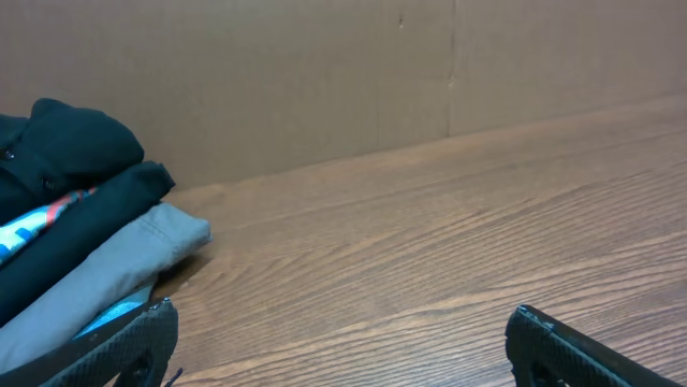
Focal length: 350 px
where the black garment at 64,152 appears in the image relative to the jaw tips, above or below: above
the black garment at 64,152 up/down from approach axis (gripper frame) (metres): 0.041 down
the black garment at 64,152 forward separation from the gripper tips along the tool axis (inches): 10.0
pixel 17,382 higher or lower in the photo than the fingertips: lower
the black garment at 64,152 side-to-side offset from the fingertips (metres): 0.278 left
